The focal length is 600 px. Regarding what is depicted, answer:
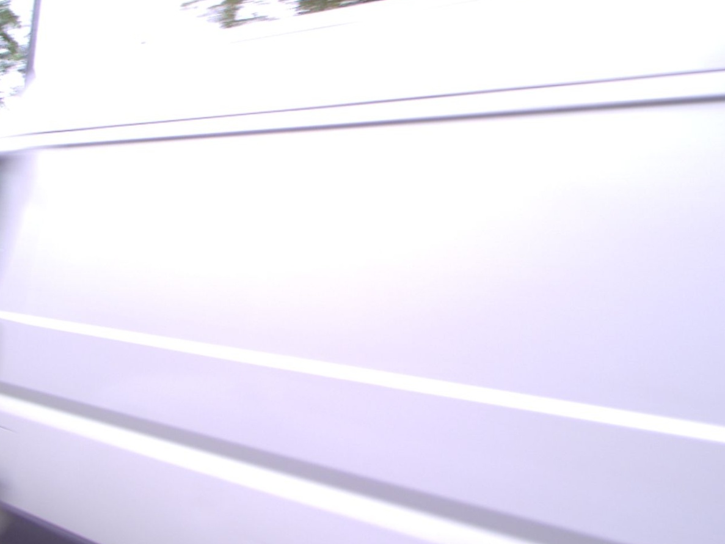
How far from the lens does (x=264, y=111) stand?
193cm

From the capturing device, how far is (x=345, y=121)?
67.8 inches

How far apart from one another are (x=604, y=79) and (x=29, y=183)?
2.17 meters

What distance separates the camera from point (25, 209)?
237cm

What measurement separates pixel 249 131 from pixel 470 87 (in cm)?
74

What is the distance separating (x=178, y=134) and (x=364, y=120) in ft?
2.52

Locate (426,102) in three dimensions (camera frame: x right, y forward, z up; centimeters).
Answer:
(16, 156, 41)

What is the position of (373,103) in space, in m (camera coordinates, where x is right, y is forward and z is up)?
(0.03, 1.69, 0.44)

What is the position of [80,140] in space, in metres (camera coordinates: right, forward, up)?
(-1.10, 2.30, 0.49)

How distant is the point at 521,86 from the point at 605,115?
0.22 m

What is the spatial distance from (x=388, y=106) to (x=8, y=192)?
1687 mm

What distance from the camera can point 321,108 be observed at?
1.81m

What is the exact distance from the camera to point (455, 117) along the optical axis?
5.43 feet

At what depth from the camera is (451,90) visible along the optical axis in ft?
5.11

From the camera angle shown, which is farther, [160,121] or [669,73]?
[160,121]

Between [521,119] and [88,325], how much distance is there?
158 cm

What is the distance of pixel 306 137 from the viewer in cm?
186

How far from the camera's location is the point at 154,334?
1947 millimetres

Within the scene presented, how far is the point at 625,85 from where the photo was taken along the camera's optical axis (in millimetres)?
1290
